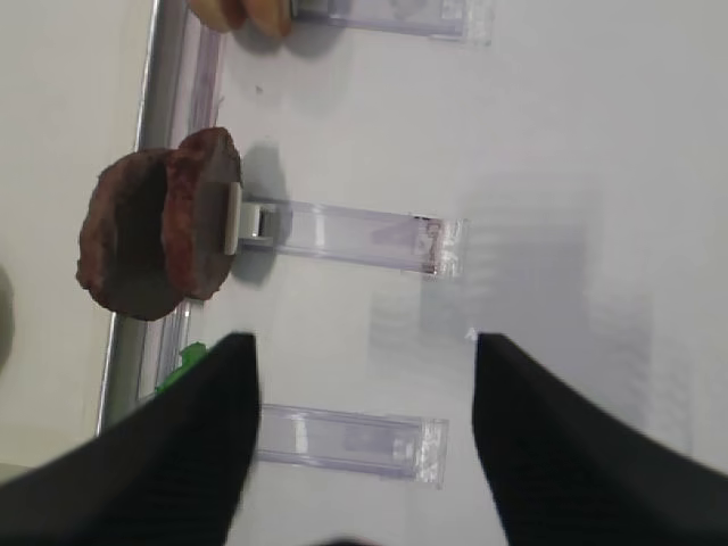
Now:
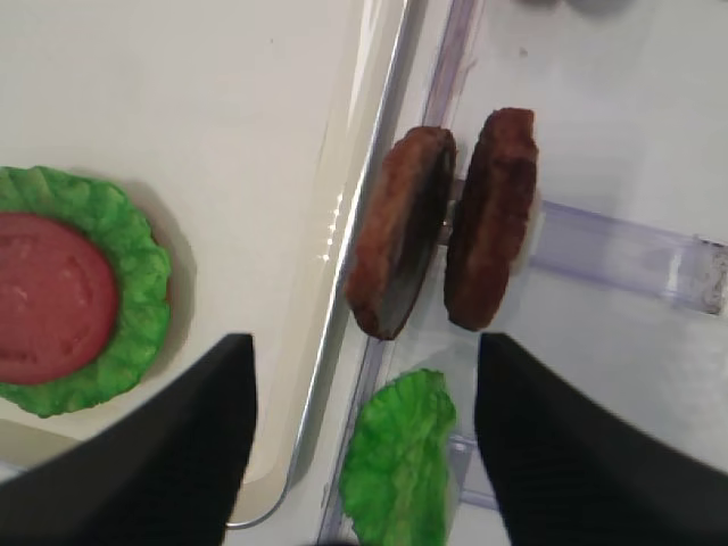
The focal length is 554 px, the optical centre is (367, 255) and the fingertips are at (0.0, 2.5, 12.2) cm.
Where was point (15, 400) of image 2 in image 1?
out of view
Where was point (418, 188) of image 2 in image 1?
[123, 191]
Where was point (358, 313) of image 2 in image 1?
[90, 289]
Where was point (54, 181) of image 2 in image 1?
out of view
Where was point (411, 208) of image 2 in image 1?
[115, 206]
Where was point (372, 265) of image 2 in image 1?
[89, 250]
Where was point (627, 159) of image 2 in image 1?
[348, 163]
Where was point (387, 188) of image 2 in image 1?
[95, 192]
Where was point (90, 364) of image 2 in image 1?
out of view
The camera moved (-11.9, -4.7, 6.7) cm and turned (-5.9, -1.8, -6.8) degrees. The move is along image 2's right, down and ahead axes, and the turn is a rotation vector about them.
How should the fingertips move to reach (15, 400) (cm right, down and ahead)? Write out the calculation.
Same point in image 1: out of view, so can't triangulate
Estimated depth ≈ 27.0 cm
Right of the camera ≈ -17.0 cm
Down from the camera ≈ 7.0 cm
Offset = (right, down, depth) - fingertips = (-17.0, 7.0, 27.0) - (0.0, 2.5, 12.2) = (-17.0, 4.5, 14.8) cm
Between the fingers? no
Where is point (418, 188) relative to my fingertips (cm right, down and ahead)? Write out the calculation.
Same point in image 1: (123, 191)
Lens distortion: small
Without the rotation = (123, 191) rotated by (5.9, 1.8, 6.8) degrees = (152, 106)
Shift in x = 152 - 418 = -266 px
Pixels from centre = 152 - 367 = -215 px
Depth = (focal length · move right - pixels from centre · move ahead) / shift = (554 · (-11.9) - (-215) · 6.7) / (-266) = (-6592.6 - (-1440.5)) / (-266) = -5152.1 / (-266) = 19.4 cm
Right of the camera = (x - centre x) · depth / focal length = (418 - 367) · 19.4 / 554 = 1.8 cm
Down from the camera = (y - centre y) · depth / focal length = (188 - 255) · 19.4 / 554 = -2.3 cm
Offset = (right, down, depth) - fingertips = (1.8, -2.3, 19.4) - (0.0, 2.5, 12.2) = (1.8, -4.8, 7.2) cm
Between the fingers? no
